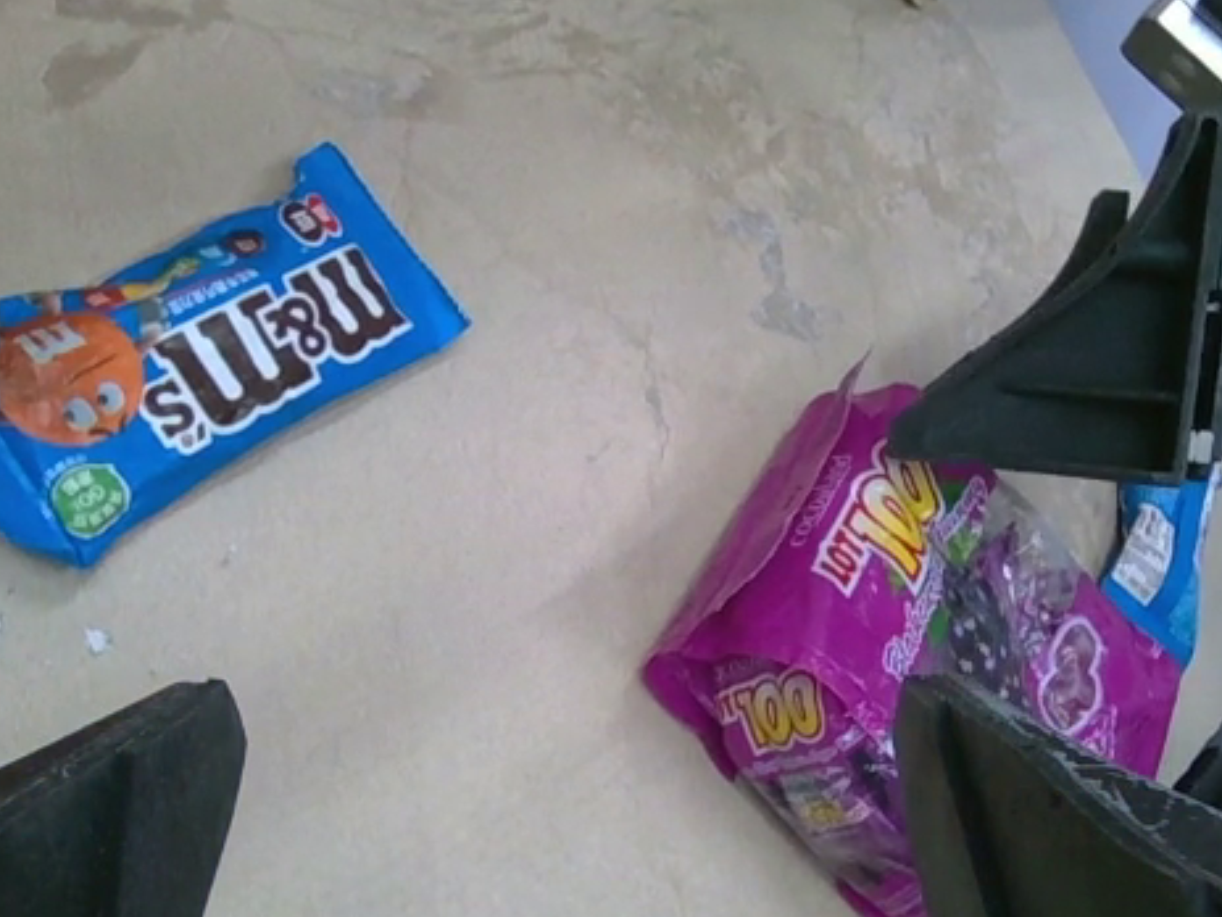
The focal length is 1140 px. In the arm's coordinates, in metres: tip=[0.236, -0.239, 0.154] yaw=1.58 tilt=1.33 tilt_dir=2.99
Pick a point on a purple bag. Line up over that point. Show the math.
Purple bag: pixel (894, 573)
Spot straight below the gripper: (243, 850)
Error right in the image ≈ 0.155 m
Error up in the image ≈ 0.083 m
Image right, in the arm's axes = (cos(yaw), sin(yaw)) = (cos(1.58), sin(1.58)) = (-0.009, 1.000)
Image up, in the arm's axes = (-sin(yaw), cos(yaw)) = (-1.000, -0.009)
Move = error right × image right + error up × image up = 0.155 × (-0.009, 1.000) + 0.083 × (-1.000, -0.009) = (-0.084, 0.154) m
Goal = tip + move = (0.236, -0.239) + (-0.084, 0.154) = (0.152, -0.085) m
Distance to move = √((-0.084)² + 0.154²) = 0.175 m
Lined up before moving (within 0.02 m)? 0.175 ≥ 0.02, so no
